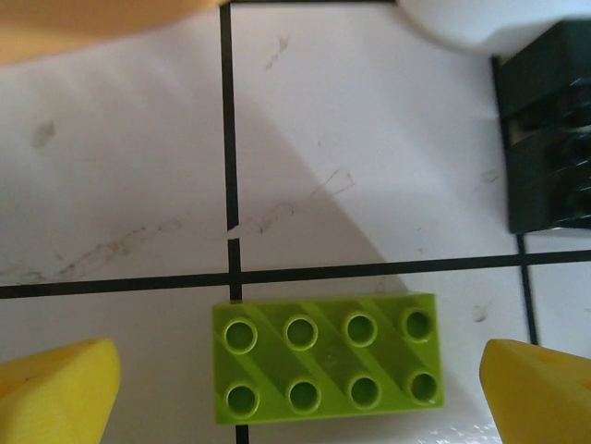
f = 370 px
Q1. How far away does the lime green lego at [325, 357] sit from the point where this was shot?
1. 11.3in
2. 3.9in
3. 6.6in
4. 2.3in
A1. 2.

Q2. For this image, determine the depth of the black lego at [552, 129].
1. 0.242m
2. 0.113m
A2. 2.

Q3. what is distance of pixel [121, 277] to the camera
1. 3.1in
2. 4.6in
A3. 2.

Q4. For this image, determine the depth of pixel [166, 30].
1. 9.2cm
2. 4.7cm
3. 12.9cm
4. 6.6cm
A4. 3.

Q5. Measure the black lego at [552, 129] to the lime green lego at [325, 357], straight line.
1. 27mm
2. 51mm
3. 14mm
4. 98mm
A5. 4.

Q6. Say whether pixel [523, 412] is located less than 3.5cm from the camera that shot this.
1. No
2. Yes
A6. 1.

